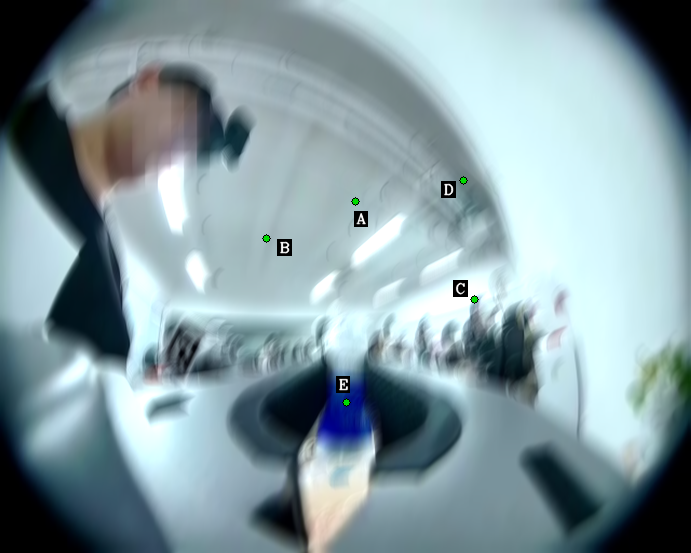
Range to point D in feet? ~7.8 ft
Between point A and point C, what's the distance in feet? ~15.3 ft
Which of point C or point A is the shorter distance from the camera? point A
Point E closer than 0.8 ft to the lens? yes
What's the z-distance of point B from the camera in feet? ~11.8 ft
